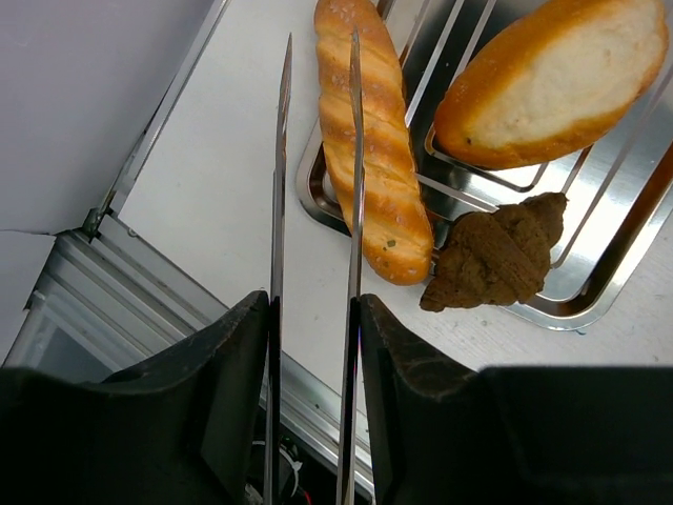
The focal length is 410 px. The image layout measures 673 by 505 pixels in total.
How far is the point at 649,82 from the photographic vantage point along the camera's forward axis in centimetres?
24.3

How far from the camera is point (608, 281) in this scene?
0.989 ft

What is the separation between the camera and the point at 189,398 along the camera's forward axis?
71 millimetres

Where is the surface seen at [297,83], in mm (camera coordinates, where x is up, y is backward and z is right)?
(142, -339, -26)

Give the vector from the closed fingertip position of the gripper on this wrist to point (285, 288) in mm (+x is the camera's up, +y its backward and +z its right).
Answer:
(-12, -221, -33)

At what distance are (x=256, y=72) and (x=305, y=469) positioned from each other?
1.185 feet

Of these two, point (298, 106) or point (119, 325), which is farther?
point (119, 325)

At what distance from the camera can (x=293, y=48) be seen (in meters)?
0.34

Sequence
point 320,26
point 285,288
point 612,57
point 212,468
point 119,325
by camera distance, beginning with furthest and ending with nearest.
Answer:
1. point 119,325
2. point 285,288
3. point 320,26
4. point 612,57
5. point 212,468

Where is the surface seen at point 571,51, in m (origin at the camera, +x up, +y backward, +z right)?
(0.118, -0.235, 0.140)

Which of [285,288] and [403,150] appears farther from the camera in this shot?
[285,288]

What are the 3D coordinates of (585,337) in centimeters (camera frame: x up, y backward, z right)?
(-6.2, -31.6, 19.9)

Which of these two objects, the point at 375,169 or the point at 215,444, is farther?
the point at 375,169

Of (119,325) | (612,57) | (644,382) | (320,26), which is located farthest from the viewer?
(119,325)

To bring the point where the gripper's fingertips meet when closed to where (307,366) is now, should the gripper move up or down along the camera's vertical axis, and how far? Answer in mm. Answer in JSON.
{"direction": "down", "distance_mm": 84}

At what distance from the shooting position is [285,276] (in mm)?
369

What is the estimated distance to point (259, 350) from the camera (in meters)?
0.14

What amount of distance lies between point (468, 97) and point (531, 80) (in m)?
0.04

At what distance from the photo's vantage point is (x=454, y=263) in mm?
289

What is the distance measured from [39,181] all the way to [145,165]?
86 millimetres

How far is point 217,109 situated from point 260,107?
4.1 centimetres

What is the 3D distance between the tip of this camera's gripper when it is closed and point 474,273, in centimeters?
16.8

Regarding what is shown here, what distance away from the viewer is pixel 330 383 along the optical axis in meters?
0.38

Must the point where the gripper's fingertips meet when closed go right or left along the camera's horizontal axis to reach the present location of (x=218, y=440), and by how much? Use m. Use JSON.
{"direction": "left", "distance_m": 0.018}

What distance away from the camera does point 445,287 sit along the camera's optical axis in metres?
0.29

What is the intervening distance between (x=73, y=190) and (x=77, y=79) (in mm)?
115

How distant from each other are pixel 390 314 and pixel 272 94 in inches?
11.02
